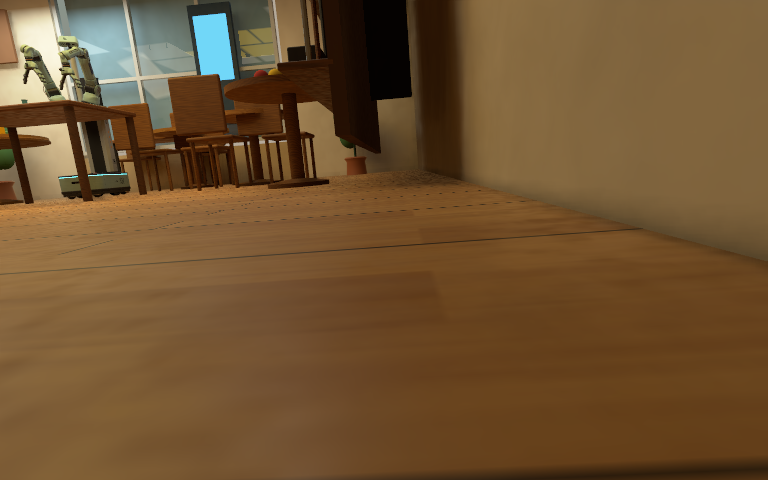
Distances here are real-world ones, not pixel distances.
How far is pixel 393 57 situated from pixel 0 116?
336.7 centimetres

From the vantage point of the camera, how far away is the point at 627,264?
1.163 ft

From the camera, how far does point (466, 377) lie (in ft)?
0.633

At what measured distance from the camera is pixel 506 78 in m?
1.047

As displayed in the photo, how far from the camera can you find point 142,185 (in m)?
4.041

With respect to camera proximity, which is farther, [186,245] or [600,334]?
[186,245]

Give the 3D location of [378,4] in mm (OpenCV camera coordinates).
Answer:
(-49, -2078, 3575)

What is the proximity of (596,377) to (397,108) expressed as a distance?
19.477ft

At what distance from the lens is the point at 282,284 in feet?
1.246

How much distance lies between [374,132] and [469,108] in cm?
246.6

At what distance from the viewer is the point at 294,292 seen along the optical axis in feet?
1.153

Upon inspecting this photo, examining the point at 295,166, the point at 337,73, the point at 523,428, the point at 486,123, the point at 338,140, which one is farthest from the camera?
the point at 338,140

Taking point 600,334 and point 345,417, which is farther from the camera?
point 600,334

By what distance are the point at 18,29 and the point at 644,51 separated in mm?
8126

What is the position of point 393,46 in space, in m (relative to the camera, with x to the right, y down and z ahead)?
(0.085, -1.736, 3.635)

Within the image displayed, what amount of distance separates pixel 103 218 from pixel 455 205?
119.8 cm

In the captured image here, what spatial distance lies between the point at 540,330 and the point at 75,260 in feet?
2.153

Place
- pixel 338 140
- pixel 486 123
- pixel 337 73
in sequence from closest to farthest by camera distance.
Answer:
1. pixel 486 123
2. pixel 337 73
3. pixel 338 140

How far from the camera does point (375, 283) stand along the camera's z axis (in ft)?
1.177

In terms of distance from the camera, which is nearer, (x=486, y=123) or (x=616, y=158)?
(x=616, y=158)

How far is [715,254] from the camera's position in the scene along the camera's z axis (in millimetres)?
363

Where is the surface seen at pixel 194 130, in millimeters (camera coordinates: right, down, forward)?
(-1600, -924, 3421)

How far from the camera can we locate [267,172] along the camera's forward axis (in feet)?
19.762
